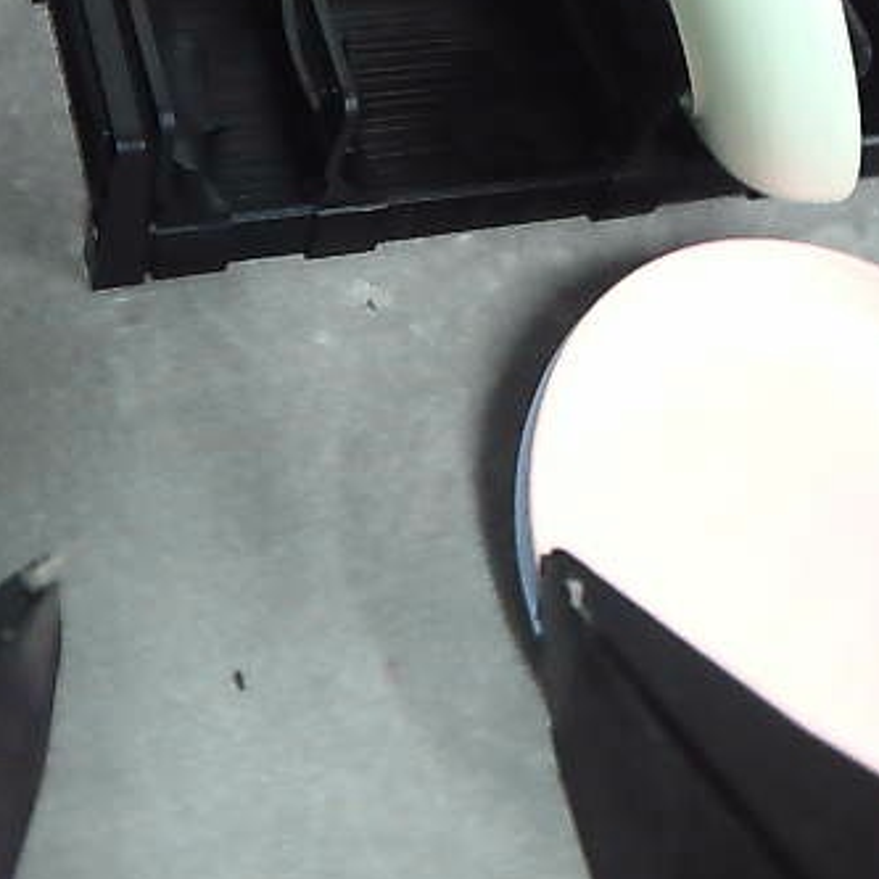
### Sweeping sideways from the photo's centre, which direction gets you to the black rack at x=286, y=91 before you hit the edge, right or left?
Left.

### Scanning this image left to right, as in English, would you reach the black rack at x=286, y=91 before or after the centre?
Before.

